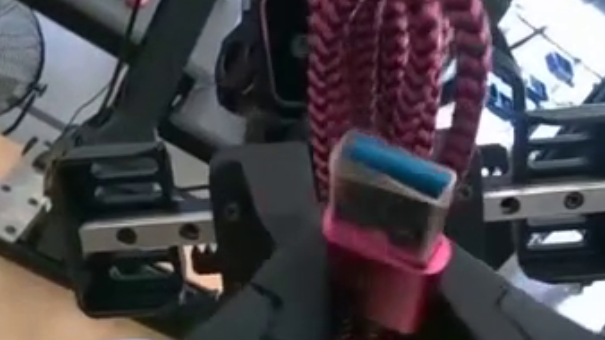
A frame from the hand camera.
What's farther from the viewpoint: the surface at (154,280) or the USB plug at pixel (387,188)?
the surface at (154,280)
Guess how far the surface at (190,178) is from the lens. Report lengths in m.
~0.945 m
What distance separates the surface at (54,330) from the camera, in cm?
~53.7 cm
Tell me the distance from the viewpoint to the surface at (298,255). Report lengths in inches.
~3.4 in
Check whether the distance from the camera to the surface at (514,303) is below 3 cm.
no
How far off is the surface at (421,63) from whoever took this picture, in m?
~0.078 m
